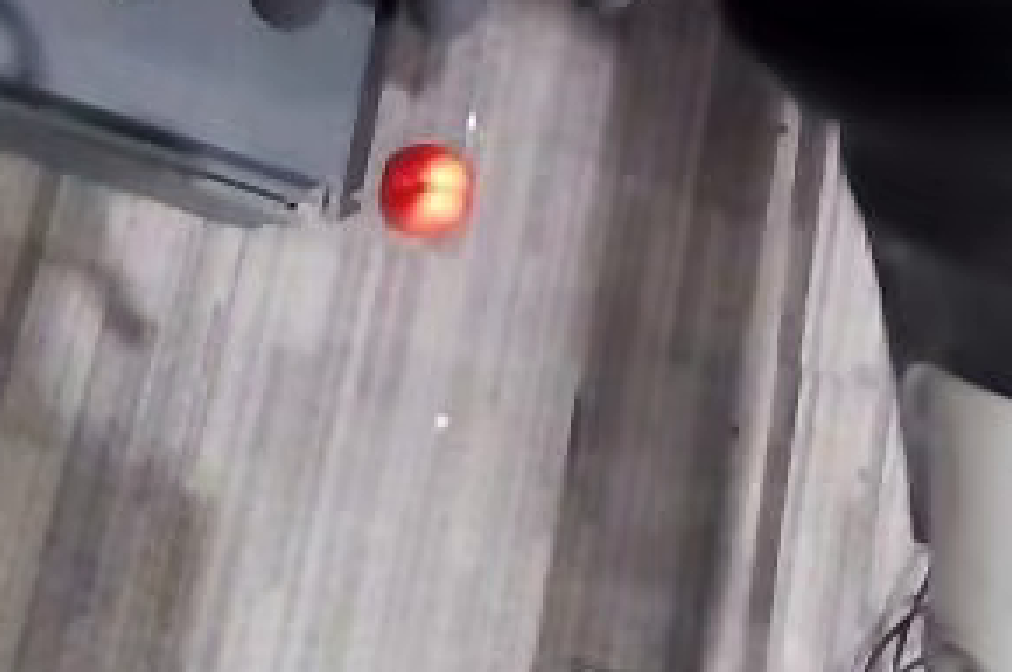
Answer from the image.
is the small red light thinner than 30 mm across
No

